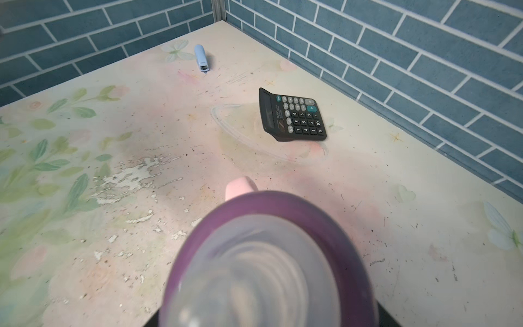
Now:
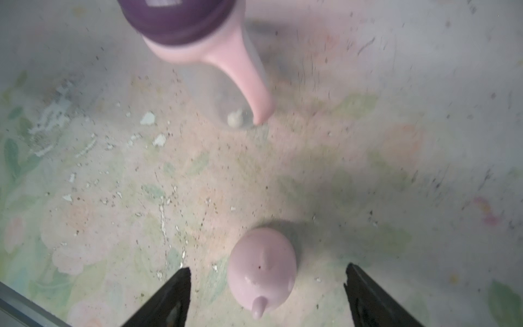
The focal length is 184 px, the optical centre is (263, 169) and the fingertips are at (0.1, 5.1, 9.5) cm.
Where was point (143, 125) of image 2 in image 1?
[192, 227]
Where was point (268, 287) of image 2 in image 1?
out of view
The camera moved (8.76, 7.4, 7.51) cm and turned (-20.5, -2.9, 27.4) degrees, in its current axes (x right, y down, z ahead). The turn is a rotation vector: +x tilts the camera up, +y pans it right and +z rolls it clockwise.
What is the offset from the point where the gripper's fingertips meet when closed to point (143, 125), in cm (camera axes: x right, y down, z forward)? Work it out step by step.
Match in image 1: (192, 227)
Lens distortion: small
With the camera's turn undone = (192, 227) rotated by (20.5, 2.9, -27.4) degrees = (224, 183)
Disparity in x = 224 − 143 = 81 px
Pixels from centre = 224 − 263 = -39 px
Depth = (focal length × move right − pixels from centre × move ahead) / disparity = (184 × 8.76 − (-39) × 7.51) / 81 = (1611.84 − (-292.89)) / 81 = 1904.73 / 81 = 23.5 cm
Right of the camera ≈ -15.4 cm
Down from the camera ≈ -5.3 cm
From the fingertips = (right, down, depth) − fingertips = (-15.4, -5.3, 23.5) − (0.1, 5.1, 9.5) = (-15.5, -10.4, 14.0) cm
Would the fingertips close on that exact spot? no
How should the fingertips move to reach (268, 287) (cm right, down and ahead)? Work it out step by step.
Match in image 1: out of view, so can't triangulate
Depth ≈ 14.5 cm
Right of the camera ≈ 0.3 cm
Down from the camera ≈ 8.7 cm
From the fingertips = (right, down, depth) − fingertips = (0.3, 8.7, 14.5) − (0.1, 5.1, 9.5) = (0.2, 3.6, 5.0) cm
Would the fingertips close on that exact spot? no
